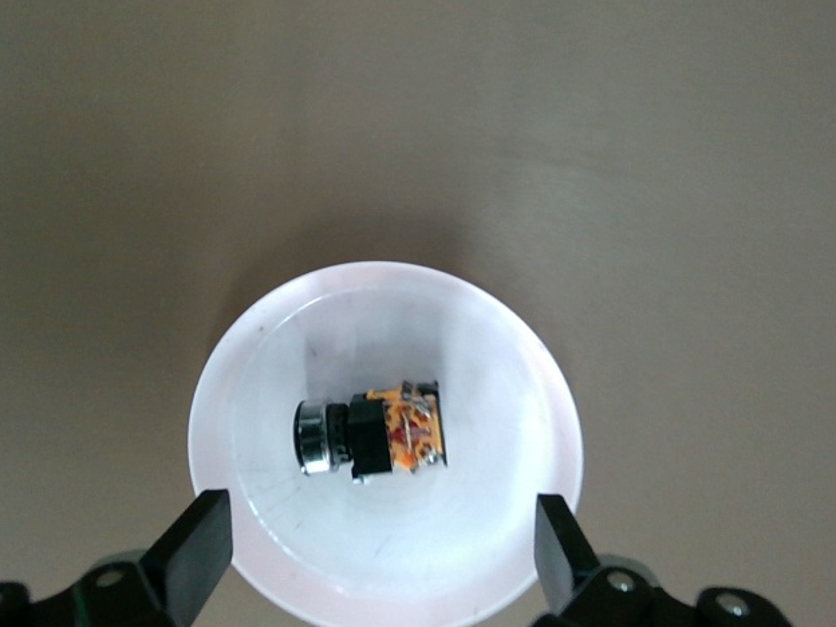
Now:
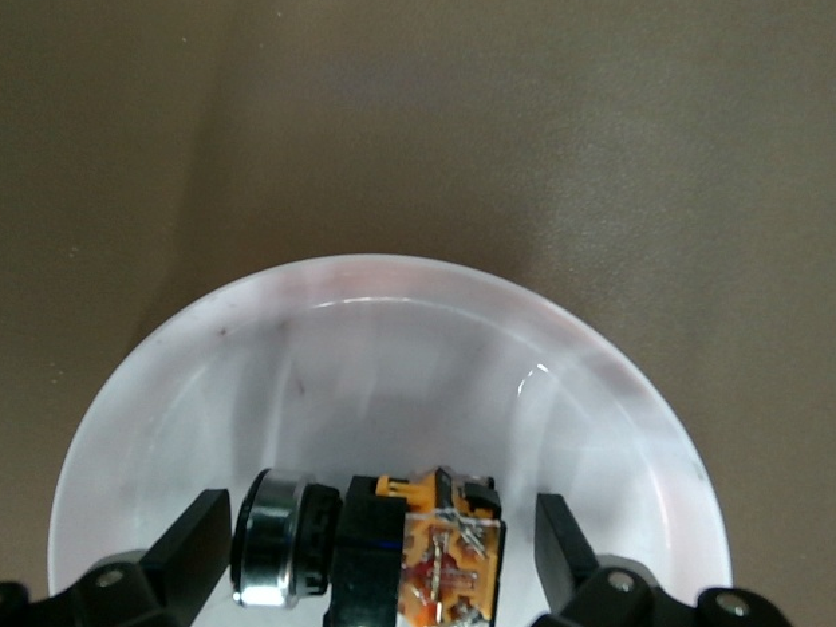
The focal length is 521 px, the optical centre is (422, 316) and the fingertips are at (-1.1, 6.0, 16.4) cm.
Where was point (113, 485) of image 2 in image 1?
[217, 435]
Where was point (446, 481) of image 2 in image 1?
[409, 387]
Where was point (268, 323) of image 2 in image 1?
[287, 318]
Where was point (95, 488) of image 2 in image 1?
[208, 438]
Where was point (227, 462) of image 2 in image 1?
[279, 405]
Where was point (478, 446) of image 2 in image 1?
[424, 362]
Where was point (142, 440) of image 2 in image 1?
[228, 402]
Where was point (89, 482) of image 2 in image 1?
[203, 437]
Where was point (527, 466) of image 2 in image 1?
[454, 368]
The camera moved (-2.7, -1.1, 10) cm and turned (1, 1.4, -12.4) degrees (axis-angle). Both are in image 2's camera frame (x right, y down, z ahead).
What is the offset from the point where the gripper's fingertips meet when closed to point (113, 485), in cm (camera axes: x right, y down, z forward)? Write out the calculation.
In image 1: (217, 435)
Lens distortion: small
With the camera's turn undone = (217, 435) rotated by (-1, -1.4, 12.4) degrees = (179, 397)
Disparity in y = 397 − 485 = -88 px
Pixels from centre = 397 − 316 = 81 px
Depth = (focal length × move down − pixels from centre × move ahead) ÷ disparity = (521 × (-1.1) − 81 × 10) ÷ (-88) = (-573.1 − 810) ÷ (-88) = -1383.1 ÷ (-88) = 15.7 cm
Right of the camera ≈ -9.5 cm
Down from the camera ≈ 5.2 cm
From the fingertips = (right, down, depth) − fingertips = (-9.5, 5.2, 15.7) − (-1.1, 6.0, 16.4) = (-8.4, -0.8, -0.7) cm
Between the fingers? no
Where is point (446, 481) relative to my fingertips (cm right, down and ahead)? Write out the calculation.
In image 1: (409, 387)
Lens distortion: small
With the camera's turn undone = (409, 387) rotated by (-1, -1.4, 12.4) degrees = (380, 390)
Disparity in y = 390 − 481 = -91 px
Pixels from centre = 390 − 316 = 74 px
Depth = (focal length × move down − pixels from centre × move ahead) ÷ disparity = (521 × (-1.1) − 74 × 10) ÷ (-91) = (-573.1 − 740) ÷ (-91) = -1313.1 ÷ (-91) = 14.4 cm
Right of the camera = (x − centre x) × depth ÷ focal length = (446 − 422) × 14.4 ÷ 521 = 0.7 cm
Down from the camera = (y − centre y) × depth ÷ focal length = (481 − 316) × 14.4 ÷ 521 = 4.6 cm
From the fingertips = (right, down, depth) − fingertips = (0.7, 4.6, 14.4) − (-1.1, 6.0, 16.4) = (1.8, -1.4, -2.0) cm
Between the fingers? maybe
